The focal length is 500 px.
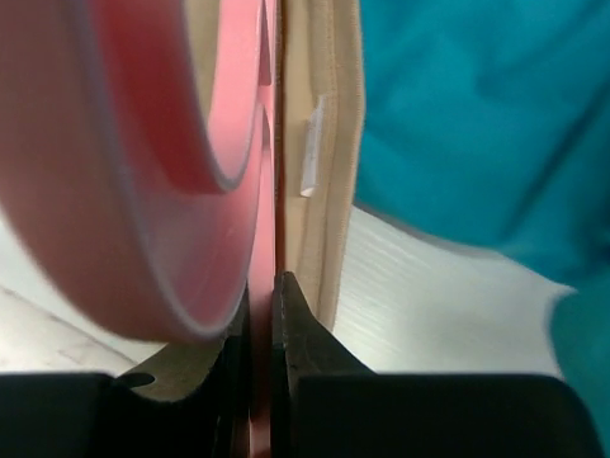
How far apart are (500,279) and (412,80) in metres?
0.153

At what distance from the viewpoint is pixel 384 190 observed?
343mm

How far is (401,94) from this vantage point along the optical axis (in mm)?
344

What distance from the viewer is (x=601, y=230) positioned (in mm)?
316

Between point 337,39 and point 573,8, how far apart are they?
0.239 m

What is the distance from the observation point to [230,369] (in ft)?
0.268

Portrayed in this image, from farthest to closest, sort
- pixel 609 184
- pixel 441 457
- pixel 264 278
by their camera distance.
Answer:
1. pixel 609 184
2. pixel 264 278
3. pixel 441 457

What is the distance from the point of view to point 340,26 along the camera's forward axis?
17.1cm

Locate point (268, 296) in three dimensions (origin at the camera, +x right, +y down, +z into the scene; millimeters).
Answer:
(-9, 17, 124)

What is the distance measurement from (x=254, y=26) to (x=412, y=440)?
117 mm

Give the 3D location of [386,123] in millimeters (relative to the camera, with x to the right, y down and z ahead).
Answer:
(55, -71, 341)

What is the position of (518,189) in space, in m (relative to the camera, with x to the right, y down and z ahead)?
(0.136, -0.025, 0.325)

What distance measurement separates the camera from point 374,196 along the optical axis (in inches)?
13.60

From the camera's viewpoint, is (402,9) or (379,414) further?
(402,9)

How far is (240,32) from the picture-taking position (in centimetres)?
12.6

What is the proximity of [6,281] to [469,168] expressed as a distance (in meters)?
0.353

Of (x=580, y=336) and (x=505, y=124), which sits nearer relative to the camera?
(x=580, y=336)

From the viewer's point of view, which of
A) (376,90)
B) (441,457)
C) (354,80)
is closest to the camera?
(441,457)

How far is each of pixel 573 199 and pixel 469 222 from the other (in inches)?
2.46

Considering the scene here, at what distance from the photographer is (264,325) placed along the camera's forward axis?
11.5 cm

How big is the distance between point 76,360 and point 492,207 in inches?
12.65

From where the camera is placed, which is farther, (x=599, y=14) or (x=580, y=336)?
(x=599, y=14)

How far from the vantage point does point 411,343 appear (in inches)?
14.35
